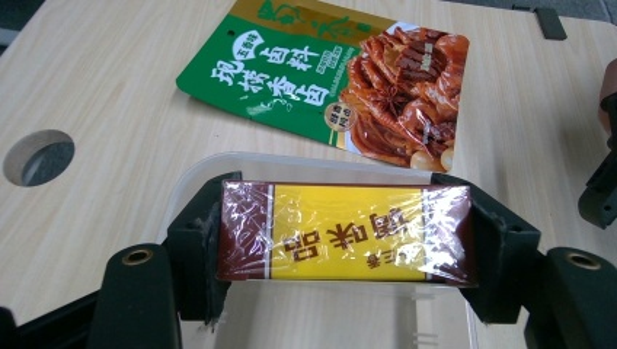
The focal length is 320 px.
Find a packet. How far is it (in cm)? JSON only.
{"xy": [341, 76], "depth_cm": 27.0}
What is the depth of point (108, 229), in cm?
21.6
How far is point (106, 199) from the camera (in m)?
0.225
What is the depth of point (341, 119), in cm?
25.1
